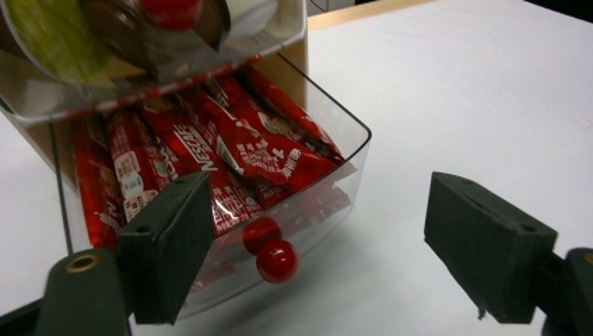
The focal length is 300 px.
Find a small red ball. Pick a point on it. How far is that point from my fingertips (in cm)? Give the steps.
Where the fingertips would meet: pixel (322, 188), depth ≈ 11.4 cm
Small red ball: pixel (277, 261), depth ≈ 11.9 cm
Ahead = object depth - fingertip depth = 11.9 - 11.4 = 0.5 cm
Right of the fingertips ≈ -1.7 cm
Down from the fingertips ≈ 2.9 cm
Straight-line distance = √(ahead² + right² + down²) = √(0.5² + (-1.7)² + 2.9²) = 3.4 cm
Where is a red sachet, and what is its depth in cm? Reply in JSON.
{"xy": [93, 164], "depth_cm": 13.4}
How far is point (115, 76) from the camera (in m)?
0.117
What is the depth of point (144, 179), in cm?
12.5
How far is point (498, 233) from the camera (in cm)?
6.8
